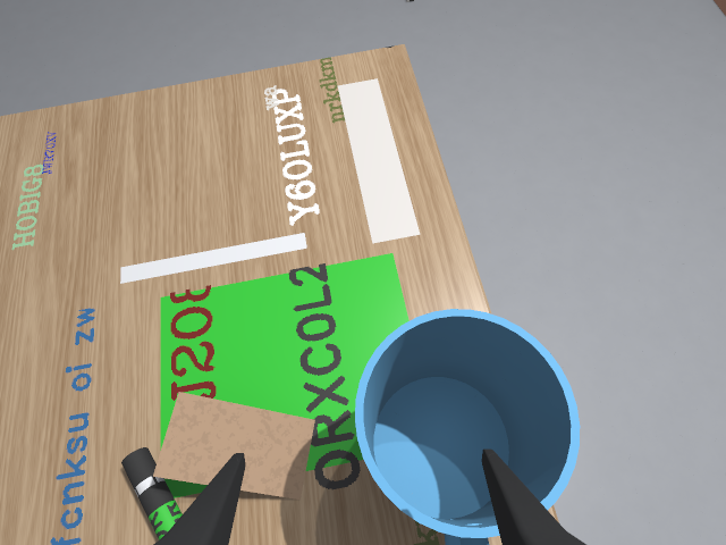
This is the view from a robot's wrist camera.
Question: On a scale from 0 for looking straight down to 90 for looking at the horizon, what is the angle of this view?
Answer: 26 degrees

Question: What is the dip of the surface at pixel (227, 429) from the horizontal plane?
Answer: 25 degrees

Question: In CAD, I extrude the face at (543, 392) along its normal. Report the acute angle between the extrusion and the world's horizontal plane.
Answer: 0 degrees

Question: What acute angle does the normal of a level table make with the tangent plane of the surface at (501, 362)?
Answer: 0 degrees

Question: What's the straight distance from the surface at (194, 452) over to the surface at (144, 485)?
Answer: 1.3 in

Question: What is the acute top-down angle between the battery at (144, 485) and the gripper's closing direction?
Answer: 54 degrees

